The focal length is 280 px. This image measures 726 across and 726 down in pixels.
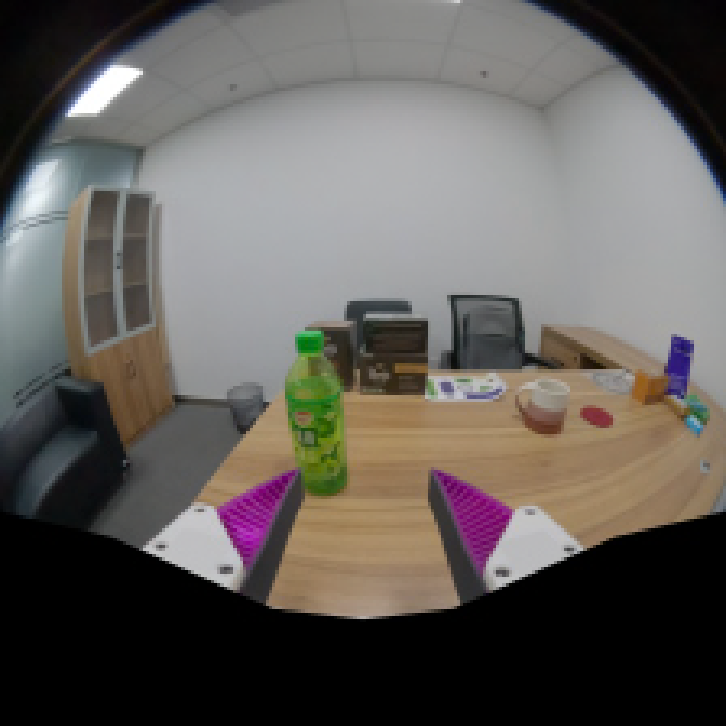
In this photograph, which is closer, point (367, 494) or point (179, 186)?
point (367, 494)

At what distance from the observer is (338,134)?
57.44 inches

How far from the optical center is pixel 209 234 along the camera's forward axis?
174.2 cm

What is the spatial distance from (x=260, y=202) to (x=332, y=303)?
90.3 centimetres

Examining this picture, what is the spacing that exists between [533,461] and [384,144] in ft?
6.419

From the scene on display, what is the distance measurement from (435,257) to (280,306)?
3.588 ft

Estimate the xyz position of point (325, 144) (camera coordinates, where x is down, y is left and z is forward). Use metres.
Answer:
(-1.483, 0.267, 1.492)

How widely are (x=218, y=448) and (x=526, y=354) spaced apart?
1952mm

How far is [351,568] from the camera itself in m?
0.220

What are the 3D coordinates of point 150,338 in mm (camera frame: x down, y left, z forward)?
(-186, 1755, 1819)

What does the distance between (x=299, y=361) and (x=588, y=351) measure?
1.221 m

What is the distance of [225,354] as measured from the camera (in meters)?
2.027

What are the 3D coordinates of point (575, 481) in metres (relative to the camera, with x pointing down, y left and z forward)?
(0.171, -0.301, 0.289)

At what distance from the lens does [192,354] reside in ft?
6.736

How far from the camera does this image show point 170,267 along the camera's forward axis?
6.019 ft

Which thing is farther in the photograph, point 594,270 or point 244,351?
point 244,351

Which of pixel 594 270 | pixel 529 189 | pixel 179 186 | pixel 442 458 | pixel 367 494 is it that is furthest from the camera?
pixel 179 186

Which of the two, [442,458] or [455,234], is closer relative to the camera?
[442,458]

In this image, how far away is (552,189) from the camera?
1.421 meters

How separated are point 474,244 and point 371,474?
1724mm

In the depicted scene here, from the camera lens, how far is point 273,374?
2037 millimetres

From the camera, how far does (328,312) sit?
1.865 meters

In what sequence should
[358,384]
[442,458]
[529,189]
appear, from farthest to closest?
[529,189], [358,384], [442,458]
